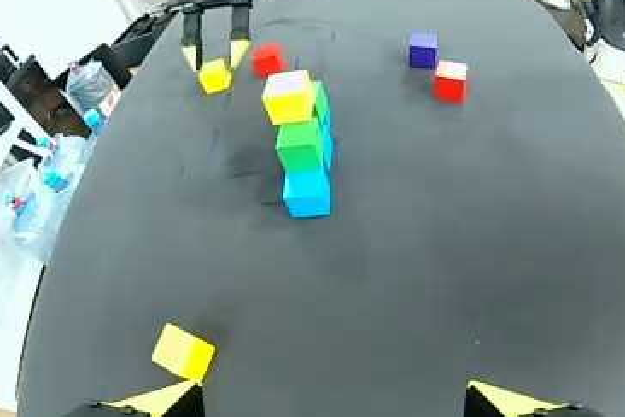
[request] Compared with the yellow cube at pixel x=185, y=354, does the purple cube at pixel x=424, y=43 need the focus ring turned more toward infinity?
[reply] yes
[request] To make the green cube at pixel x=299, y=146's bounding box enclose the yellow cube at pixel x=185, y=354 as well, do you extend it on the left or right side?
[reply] left
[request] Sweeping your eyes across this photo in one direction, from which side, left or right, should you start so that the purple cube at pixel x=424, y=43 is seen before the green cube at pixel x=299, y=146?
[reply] right
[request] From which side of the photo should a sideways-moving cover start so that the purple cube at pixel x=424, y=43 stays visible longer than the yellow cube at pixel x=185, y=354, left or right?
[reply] left
